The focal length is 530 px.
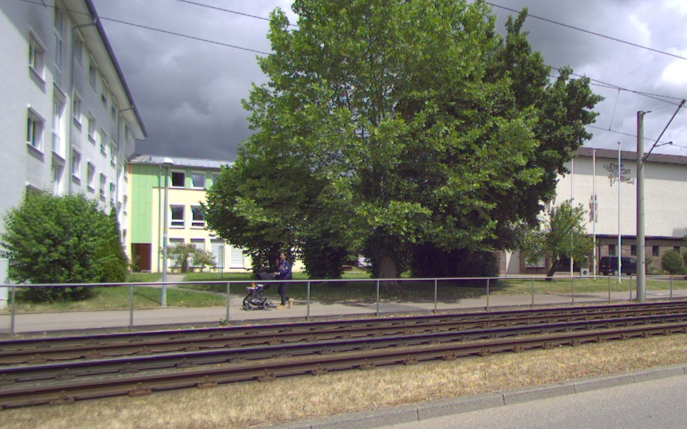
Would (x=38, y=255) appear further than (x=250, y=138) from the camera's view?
No

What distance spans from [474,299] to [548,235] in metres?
15.3

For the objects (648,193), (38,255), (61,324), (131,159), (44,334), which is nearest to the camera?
(44,334)

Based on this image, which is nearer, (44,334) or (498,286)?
(44,334)

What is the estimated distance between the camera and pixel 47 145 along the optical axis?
23116mm

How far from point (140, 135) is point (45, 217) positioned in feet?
125

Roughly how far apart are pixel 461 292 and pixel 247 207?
28.0 feet

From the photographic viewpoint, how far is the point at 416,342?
939cm

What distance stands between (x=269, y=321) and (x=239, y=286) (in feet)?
31.0

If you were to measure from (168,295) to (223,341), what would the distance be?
6851mm

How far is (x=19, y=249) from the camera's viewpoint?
48.6 ft

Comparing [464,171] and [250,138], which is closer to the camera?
[464,171]

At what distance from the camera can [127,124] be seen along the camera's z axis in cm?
4764

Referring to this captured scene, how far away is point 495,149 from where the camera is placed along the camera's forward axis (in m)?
17.7

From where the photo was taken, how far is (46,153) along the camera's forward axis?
23057 millimetres

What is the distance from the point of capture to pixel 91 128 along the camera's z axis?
32254 mm

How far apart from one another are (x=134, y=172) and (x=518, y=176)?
116 feet

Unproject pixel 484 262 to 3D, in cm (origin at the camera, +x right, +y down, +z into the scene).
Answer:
(659, 212, 2376)

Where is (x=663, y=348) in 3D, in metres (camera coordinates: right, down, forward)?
(5.02, 2.00, 7.63)

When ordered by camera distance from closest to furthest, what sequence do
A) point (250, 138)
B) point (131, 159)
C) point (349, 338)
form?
point (349, 338), point (250, 138), point (131, 159)

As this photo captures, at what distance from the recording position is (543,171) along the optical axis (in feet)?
66.0

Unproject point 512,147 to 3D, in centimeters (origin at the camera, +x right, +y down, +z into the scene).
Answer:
(564, -215, 1715)

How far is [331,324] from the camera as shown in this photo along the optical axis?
41.2 feet
